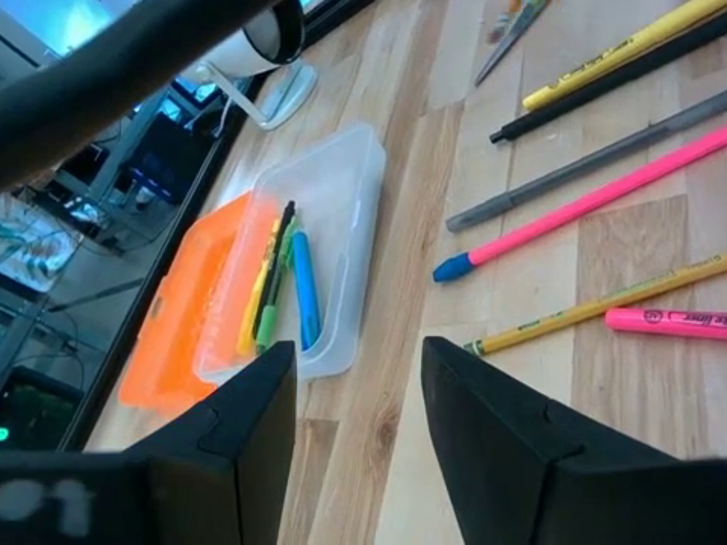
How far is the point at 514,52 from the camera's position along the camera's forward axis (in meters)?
0.39

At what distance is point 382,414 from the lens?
10.87 inches

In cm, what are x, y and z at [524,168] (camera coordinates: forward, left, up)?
(31.1, -9.8, 6.4)

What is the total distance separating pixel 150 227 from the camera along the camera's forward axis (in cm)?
350.8

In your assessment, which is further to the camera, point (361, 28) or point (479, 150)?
point (361, 28)

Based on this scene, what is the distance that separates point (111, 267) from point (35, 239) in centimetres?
57.4

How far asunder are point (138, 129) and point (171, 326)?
3381 millimetres

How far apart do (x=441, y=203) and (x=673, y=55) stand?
0.15 meters

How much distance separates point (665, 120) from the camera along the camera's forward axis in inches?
10.18

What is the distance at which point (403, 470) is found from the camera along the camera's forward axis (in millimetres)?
249

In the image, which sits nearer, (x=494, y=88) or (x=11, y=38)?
(x=494, y=88)

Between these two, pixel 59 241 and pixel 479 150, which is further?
pixel 59 241

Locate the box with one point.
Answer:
[338, 227]

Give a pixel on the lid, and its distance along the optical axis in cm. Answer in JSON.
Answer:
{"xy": [187, 309], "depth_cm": 49.4}

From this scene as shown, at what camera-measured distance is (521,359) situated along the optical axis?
0.24 m

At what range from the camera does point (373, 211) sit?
1.216ft

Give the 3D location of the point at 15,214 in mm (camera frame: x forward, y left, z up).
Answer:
(3311, 2512, 423)

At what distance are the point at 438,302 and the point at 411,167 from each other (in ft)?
0.45

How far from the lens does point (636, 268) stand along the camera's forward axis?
0.23 meters
